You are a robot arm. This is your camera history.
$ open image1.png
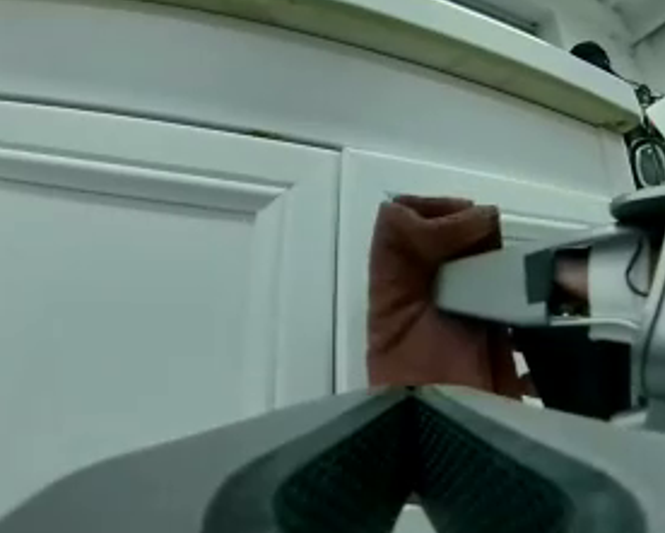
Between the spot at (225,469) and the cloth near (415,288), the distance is 12 cm.
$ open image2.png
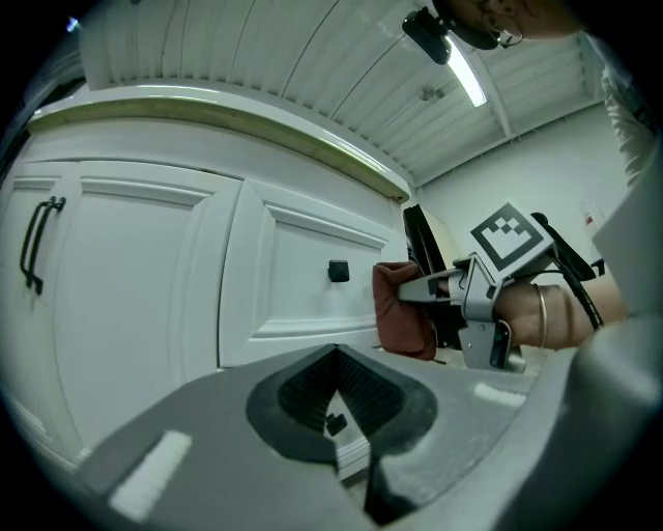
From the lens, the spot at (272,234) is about 18 cm away.
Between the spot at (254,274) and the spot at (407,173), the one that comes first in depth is the spot at (254,274).
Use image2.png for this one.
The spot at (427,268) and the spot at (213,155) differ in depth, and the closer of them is the spot at (213,155).
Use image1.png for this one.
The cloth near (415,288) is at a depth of 17 cm.
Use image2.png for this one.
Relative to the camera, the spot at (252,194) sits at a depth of 17 cm.
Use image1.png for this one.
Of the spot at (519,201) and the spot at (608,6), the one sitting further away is the spot at (608,6).
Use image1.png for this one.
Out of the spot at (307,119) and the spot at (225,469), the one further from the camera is the spot at (307,119).
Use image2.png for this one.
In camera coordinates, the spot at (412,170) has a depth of 251 cm.
